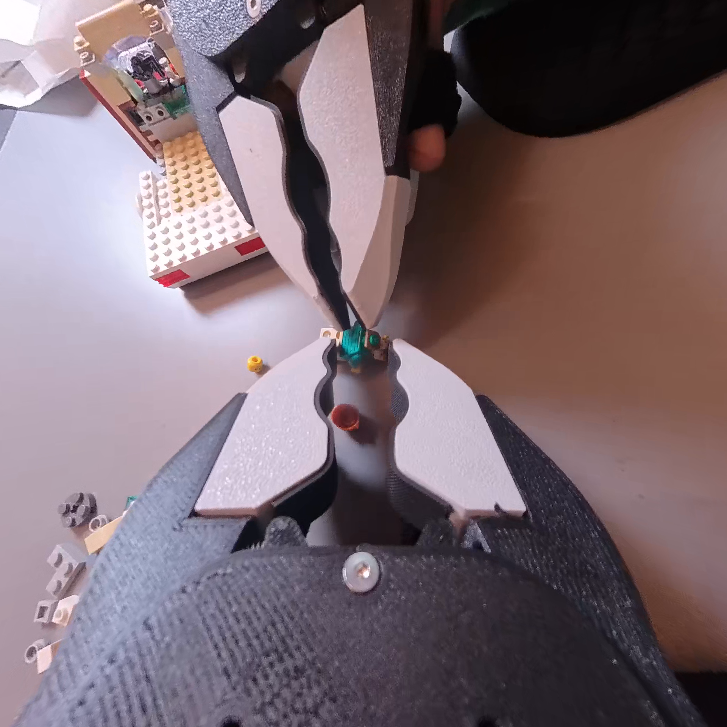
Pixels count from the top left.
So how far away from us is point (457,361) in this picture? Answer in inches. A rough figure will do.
6 inches
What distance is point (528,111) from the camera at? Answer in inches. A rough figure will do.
7 inches
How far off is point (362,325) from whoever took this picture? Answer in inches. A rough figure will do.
5 inches
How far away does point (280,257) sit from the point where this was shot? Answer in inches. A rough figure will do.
5 inches
